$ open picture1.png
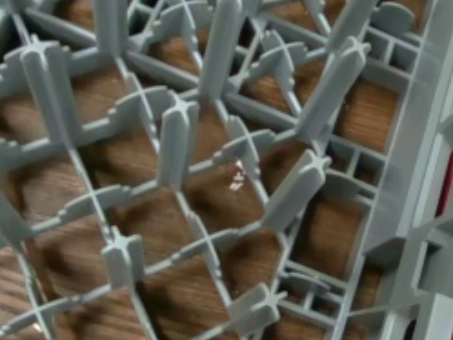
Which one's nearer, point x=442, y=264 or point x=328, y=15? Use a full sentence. When point x=442, y=264 and point x=328, y=15 are compared by distance to the camera, the closer is point x=442, y=264.
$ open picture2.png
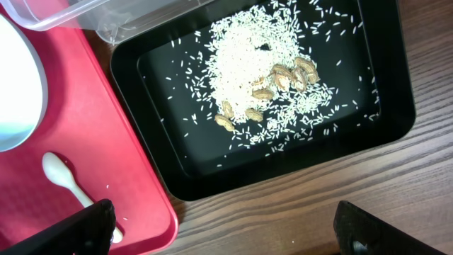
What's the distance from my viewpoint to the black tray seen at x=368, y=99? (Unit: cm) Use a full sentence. Looking through the camera, the black tray seen at x=368, y=99 is about 25.6 cm away.
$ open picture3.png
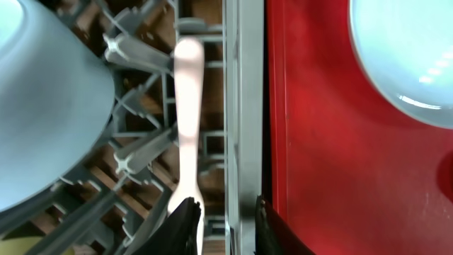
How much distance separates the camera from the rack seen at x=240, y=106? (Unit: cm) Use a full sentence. The camera sees the rack seen at x=240, y=106 at a depth of 9.2 cm.
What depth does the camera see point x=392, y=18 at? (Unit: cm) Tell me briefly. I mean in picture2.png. The z-distance from the camera to point x=392, y=18 is 20.3 cm.
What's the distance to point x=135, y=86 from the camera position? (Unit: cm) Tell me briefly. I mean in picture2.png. Point x=135, y=86 is at a depth of 25.9 cm.
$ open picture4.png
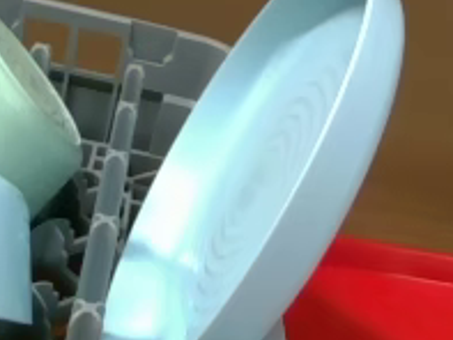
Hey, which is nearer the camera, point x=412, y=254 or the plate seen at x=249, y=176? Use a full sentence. Comparing point x=412, y=254 and the plate seen at x=249, y=176, the smaller distance from the camera belongs to the plate seen at x=249, y=176.
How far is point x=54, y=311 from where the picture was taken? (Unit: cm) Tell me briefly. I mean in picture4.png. The distance between the lens and point x=54, y=311 is 33.8 cm.
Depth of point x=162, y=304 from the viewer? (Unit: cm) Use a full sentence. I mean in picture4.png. The estimated depth of point x=162, y=304 from the camera is 31.8 cm.
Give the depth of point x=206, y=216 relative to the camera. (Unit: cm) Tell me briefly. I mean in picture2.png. The camera is separated from point x=206, y=216 by 31.5 cm.
